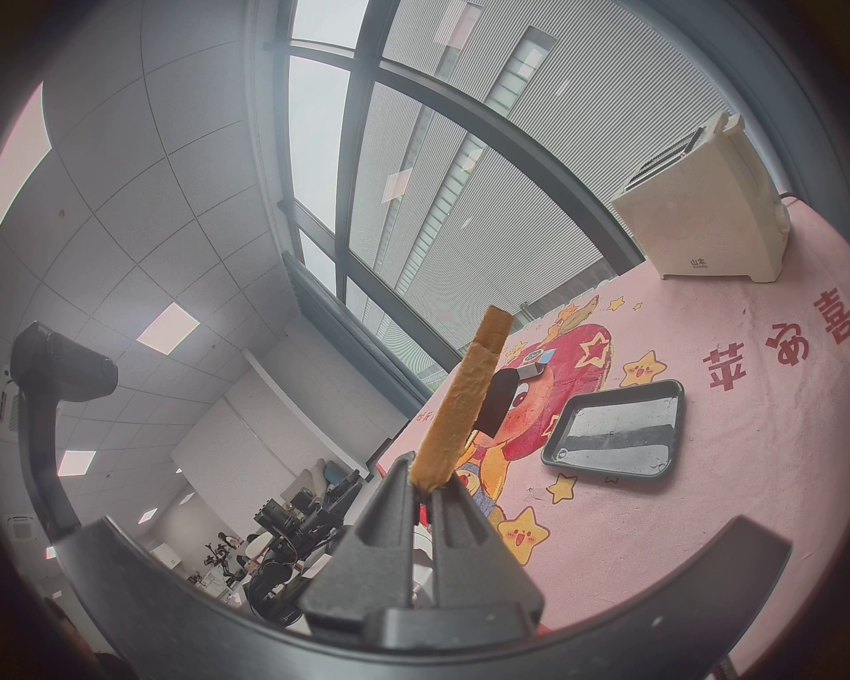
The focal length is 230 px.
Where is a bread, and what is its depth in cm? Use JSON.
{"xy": [444, 442], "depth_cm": 6.5}
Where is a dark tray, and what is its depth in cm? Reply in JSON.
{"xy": [627, 430], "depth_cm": 18.0}
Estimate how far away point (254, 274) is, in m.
2.259
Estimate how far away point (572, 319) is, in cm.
47.7
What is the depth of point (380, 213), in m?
1.298
